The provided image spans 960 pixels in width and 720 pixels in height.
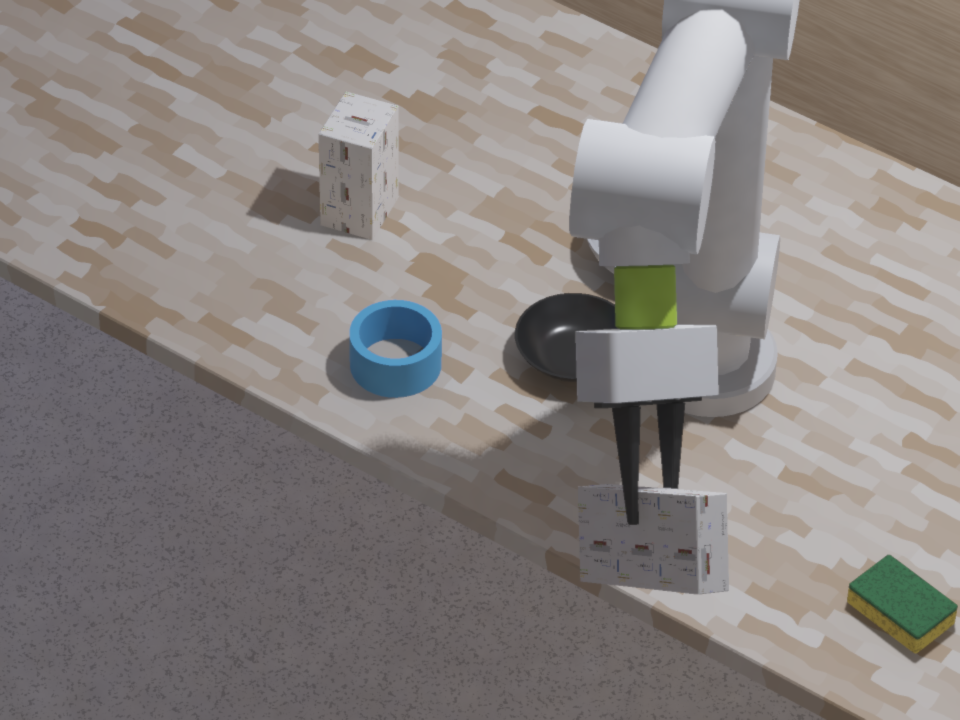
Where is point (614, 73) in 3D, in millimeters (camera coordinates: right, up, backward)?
(153, 326, -4060)

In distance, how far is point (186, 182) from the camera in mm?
3923

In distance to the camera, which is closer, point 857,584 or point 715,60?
point 715,60

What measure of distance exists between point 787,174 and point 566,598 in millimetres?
856

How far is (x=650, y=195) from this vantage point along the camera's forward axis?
3171 millimetres

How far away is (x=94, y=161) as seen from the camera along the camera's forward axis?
3.944 m

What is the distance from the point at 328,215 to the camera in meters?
3.862

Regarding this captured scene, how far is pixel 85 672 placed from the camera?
4496 mm

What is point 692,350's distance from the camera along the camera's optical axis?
127.01 inches

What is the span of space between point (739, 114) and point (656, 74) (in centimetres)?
15.9

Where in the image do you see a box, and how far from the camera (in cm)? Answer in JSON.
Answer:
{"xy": [359, 165], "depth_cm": 379.1}

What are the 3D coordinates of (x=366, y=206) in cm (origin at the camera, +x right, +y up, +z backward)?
(-12.2, 16.5, -383.0)

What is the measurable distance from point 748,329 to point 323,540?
3.876 ft

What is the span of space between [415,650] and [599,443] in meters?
0.937

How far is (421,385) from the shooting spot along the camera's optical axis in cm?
369.8

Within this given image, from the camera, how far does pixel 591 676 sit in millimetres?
4503

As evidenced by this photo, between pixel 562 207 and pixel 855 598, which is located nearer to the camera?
pixel 855 598
